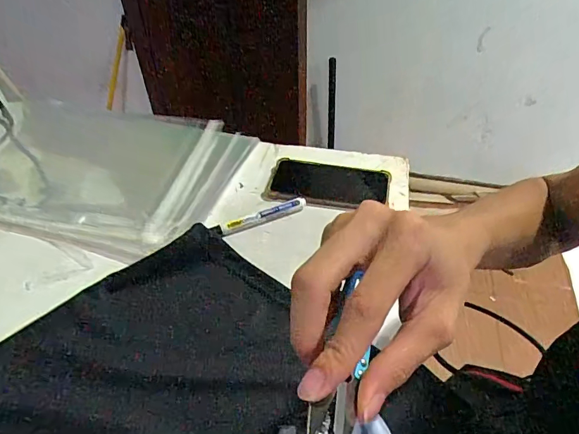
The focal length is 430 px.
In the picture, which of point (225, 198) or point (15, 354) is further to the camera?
point (225, 198)

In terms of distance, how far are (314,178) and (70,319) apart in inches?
13.70

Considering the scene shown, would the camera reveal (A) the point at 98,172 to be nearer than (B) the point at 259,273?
No

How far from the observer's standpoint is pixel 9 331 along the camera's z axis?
0.46 metres

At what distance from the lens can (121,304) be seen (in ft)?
1.52

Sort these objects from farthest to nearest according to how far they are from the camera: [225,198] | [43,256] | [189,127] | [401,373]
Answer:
[189,127] → [225,198] → [43,256] → [401,373]

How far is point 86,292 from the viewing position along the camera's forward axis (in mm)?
481

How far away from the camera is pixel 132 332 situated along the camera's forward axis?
1.449 feet

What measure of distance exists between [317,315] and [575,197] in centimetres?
25.7

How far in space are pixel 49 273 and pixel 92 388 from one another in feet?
0.54

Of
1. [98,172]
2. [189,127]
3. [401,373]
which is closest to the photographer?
[401,373]

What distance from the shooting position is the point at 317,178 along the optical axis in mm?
622

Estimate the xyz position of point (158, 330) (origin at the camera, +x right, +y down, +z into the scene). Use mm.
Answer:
(-131, 115, 441)

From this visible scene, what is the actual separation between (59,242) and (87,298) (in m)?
0.10

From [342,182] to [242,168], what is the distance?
0.472 ft

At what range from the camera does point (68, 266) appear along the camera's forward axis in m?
0.51

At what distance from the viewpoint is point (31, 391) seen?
1.334ft

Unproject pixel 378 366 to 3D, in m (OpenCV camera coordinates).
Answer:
(0.042, 0.069, 0.192)

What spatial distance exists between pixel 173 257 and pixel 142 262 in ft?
0.12

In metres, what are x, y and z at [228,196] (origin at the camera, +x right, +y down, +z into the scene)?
(-0.081, -0.028, 0.595)

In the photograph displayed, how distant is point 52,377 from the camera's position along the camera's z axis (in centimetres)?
41.5

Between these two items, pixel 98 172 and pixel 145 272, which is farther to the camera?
pixel 98 172

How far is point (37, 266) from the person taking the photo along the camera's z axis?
1.681 ft
